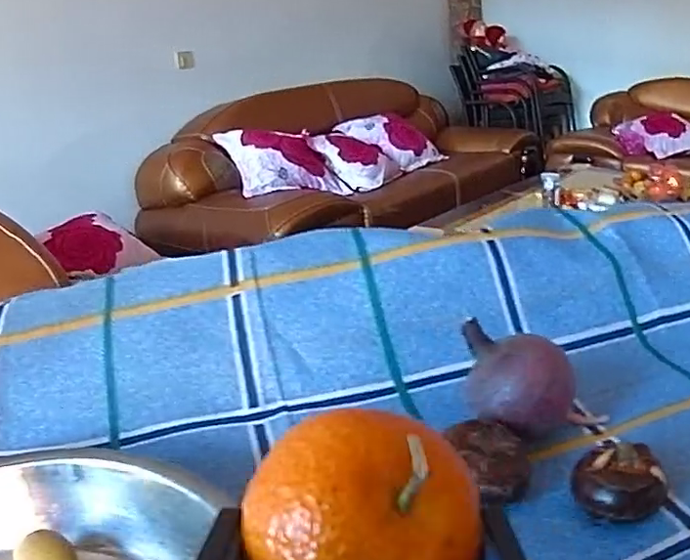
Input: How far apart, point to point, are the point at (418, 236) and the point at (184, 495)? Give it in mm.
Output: 221 mm
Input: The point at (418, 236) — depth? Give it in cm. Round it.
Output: 37 cm
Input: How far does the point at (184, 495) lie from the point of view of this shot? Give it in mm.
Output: 205 mm
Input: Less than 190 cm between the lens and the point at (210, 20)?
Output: No
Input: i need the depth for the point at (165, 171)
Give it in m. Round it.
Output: 2.47 m
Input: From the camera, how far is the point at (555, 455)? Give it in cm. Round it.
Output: 25 cm
